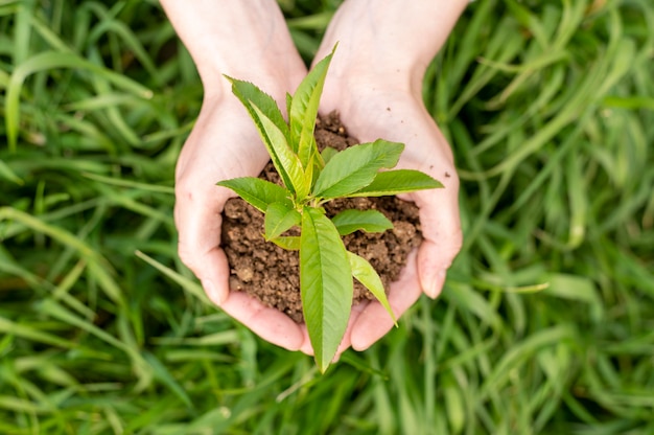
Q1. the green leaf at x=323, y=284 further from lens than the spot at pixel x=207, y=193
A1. no

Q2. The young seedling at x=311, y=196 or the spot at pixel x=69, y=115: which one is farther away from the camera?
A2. the spot at pixel x=69, y=115

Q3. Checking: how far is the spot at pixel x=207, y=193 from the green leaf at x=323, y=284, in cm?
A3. around 11.6 cm

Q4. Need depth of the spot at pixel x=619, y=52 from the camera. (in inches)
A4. around 28.5 in

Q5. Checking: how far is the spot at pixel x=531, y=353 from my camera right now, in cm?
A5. around 75.4 cm

